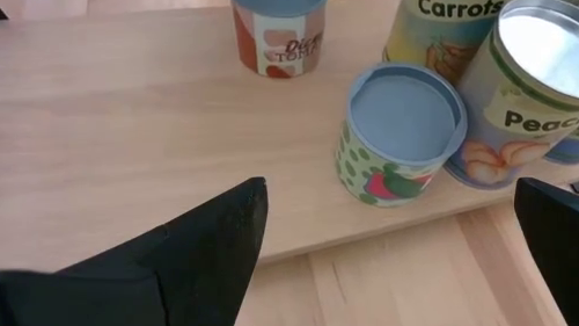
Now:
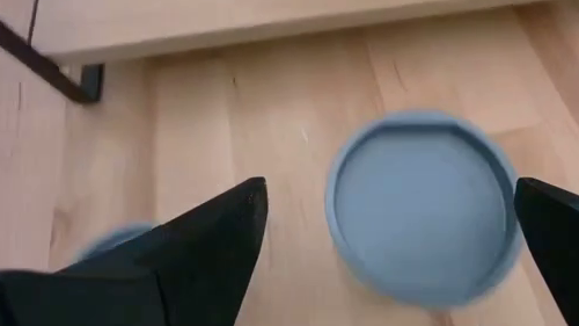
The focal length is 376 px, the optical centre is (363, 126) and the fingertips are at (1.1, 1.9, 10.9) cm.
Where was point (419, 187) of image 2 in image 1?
out of view
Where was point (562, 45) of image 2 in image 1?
[494, 234]
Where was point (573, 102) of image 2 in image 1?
[503, 297]
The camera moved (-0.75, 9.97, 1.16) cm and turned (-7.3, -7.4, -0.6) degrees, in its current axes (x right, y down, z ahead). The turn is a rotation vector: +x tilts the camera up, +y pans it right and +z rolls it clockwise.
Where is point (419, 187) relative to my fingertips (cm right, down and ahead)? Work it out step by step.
Same point in image 1: out of view, so can't triangulate
Estimated depth ≈ 16.6 cm
Right of the camera = (x − centre x) × depth ÷ focal length = (419 − 363) × 16.6 ÷ 376 = 2.5 cm
Down from the camera = (y − centre y) × depth ÷ focal length = (187 − 126) × 16.6 ÷ 376 = 2.7 cm
From the fingertips = (right, down, depth) − fingertips = (2.5, 2.7, 16.6) − (1.1, 1.9, 10.9) = (1.4, 0.8, 5.7) cm
Is that point where the fingertips would close? no
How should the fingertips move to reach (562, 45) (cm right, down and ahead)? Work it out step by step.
Same point in image 1: (494, 234)
Lens distortion: small
Without the rotation = (494, 234) rotated by (7.3, 7.4, 0.6) degrees = (546, 190)
Disparity in y = 190 − 45 = 145 px
Pixels from centre = 190 − 126 = 64 px
Depth = (focal length × move down − pixels from centre × move ahead) ÷ disparity = (376 × 9.97 − 64 × 1.16) ÷ 145 = (3748.72 − 74.24) ÷ 145 = 3674.48 ÷ 145 = 25.3 cm
Right of the camera ≈ 13.5 cm
Down from the camera ≈ -5.5 cm
From the fingertips = (right, down, depth) − fingertips = (13.5, -5.5, 25.3) − (1.1, 1.9, 10.9) = (12.4, -7.4, 14.4) cm
Is that point where the fingertips would close? no
